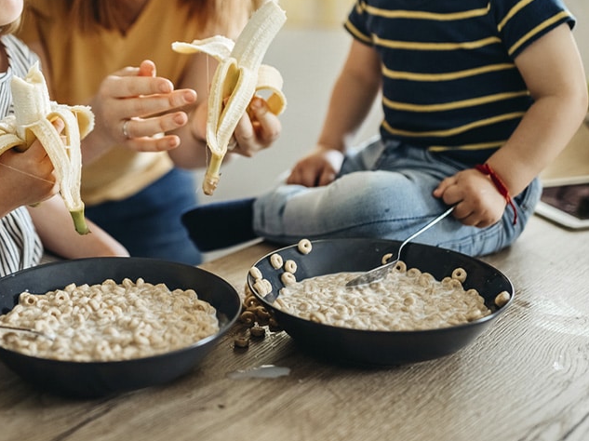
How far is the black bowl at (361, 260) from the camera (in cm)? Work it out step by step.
Opposite edges: (252, 293), (514, 293)
Real span ~ 26.8 cm
Apparent span = 514 - 252 = 262 px
Focal length ~ 880 px
Depth = focal length * real span / apparent span = 880 * 26.8 / 262 = 90.0 cm
